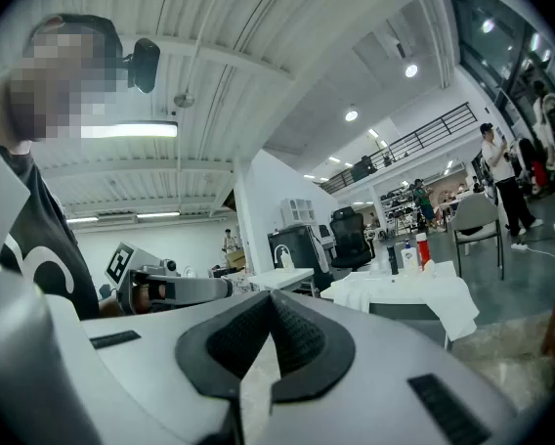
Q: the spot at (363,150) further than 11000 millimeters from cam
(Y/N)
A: N
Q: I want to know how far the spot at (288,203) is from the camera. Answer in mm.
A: 3588
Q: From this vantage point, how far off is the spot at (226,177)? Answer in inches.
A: 115.3
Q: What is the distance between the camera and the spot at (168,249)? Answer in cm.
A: 392.6
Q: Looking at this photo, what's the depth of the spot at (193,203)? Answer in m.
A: 3.702
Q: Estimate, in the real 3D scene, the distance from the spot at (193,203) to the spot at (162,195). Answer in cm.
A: 86.7
